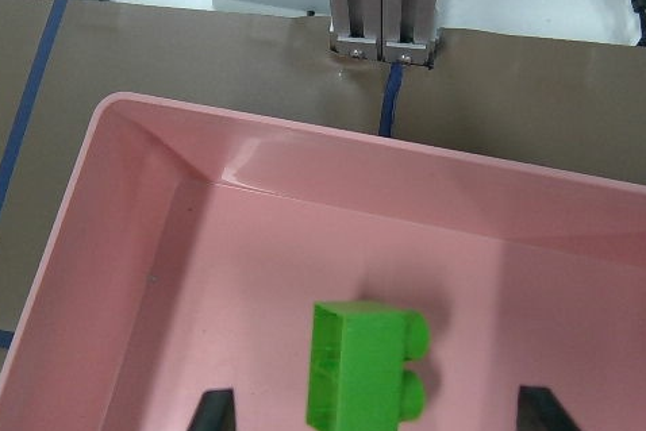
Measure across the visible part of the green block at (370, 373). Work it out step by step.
True size ≈ 5.7 cm
Endpoints: (309, 369), (416, 376)
Apparent size = sqrt((416 - 309)^2 + (376 - 369)^2) = 107 px
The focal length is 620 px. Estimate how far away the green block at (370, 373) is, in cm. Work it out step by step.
Depth = focal length * true size / apparent size = 620 * 5.7 / 107 = 33.0 cm
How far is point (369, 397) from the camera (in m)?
0.303
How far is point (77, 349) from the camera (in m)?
0.326
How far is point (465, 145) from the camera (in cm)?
39.7
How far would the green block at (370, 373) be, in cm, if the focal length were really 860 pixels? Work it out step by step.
Depth = focal length * true size / apparent size = 860 * 5.7 / 107 = 45.8 cm
